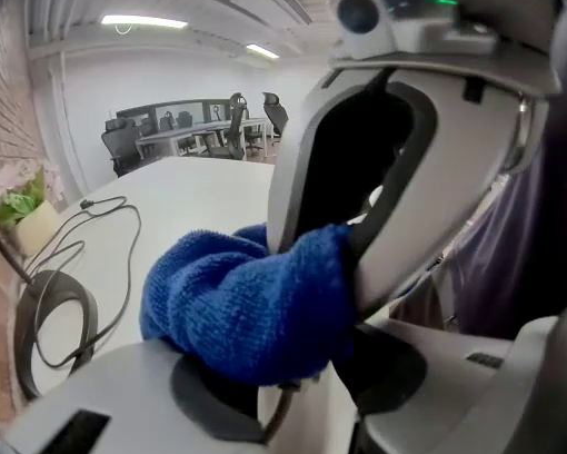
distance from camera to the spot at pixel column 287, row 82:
365.1 cm.
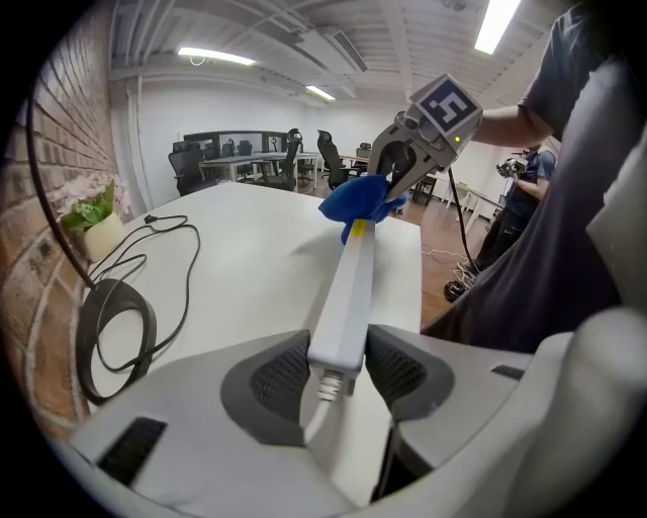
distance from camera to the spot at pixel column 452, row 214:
327.8 cm.
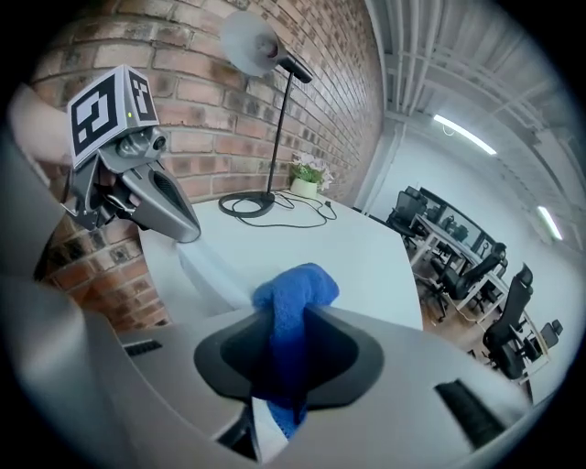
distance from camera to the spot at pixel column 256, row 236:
29.1 cm.
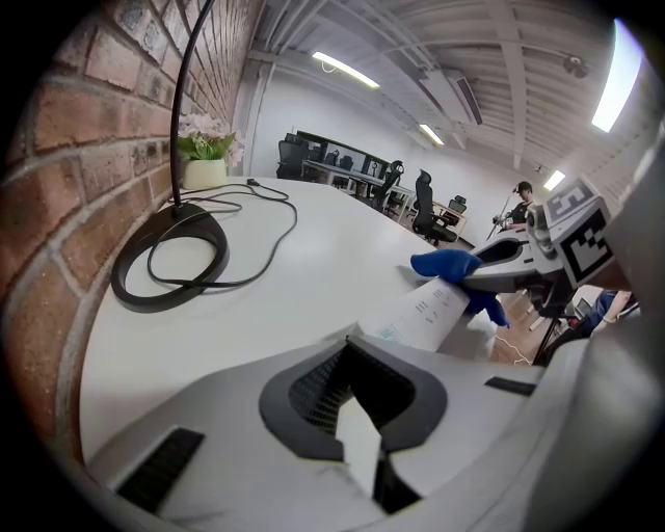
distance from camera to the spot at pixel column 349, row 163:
385.1 cm.
